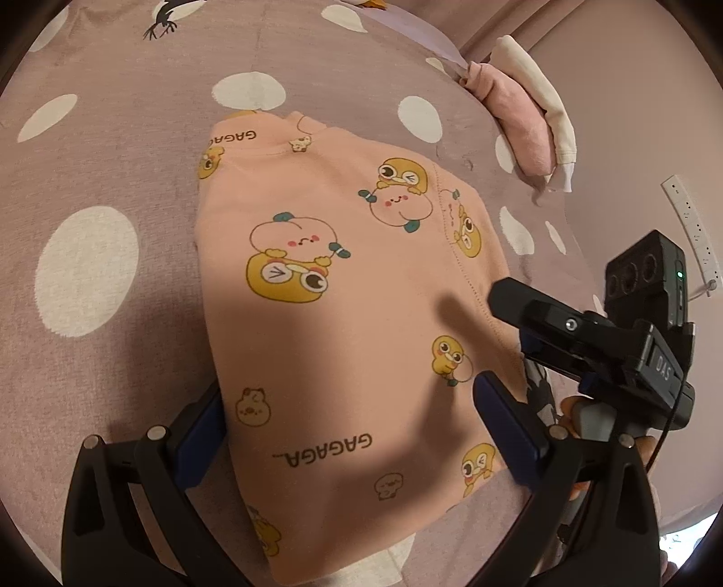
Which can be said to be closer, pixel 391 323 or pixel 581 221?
pixel 391 323

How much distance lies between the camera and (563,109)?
28.5cm

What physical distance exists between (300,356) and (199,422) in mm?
44

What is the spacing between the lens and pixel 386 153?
15.7 cm

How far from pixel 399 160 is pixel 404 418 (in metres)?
0.146

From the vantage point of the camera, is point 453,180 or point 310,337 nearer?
point 310,337

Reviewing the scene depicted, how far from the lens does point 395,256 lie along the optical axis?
0.465ft

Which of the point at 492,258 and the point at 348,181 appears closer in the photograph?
the point at 348,181

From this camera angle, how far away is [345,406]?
0.316 feet

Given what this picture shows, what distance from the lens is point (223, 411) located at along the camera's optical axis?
0.085 metres

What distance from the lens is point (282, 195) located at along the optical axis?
0.421ft

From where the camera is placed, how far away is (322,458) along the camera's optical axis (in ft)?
0.279

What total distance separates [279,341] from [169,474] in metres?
0.060

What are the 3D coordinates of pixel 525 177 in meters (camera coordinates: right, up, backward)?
(0.301, 0.217, -0.413)

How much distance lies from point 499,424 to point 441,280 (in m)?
0.088

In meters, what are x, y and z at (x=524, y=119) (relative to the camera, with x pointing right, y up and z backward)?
(0.254, 0.275, -0.314)

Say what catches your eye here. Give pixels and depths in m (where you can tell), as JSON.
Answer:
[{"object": "white power strip", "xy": [692, 226]}, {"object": "dotted mauve bedspread", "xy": [113, 149]}, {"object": "peach garment", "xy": [344, 289], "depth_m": 0.117}]

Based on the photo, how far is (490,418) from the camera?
0.091 metres
